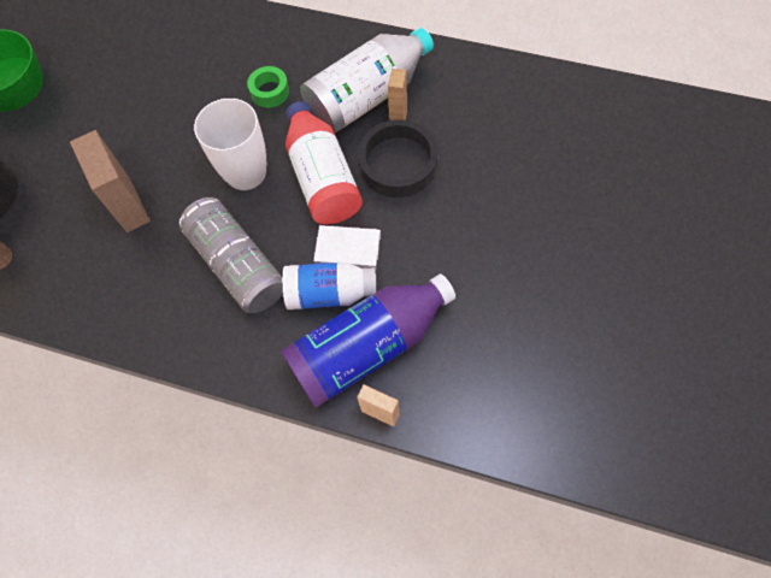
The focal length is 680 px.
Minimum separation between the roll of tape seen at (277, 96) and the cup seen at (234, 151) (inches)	2.7
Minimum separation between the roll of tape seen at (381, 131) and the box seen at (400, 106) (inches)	0.2
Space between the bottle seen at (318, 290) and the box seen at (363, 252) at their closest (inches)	0.3
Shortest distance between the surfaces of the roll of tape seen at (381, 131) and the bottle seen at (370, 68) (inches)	0.9
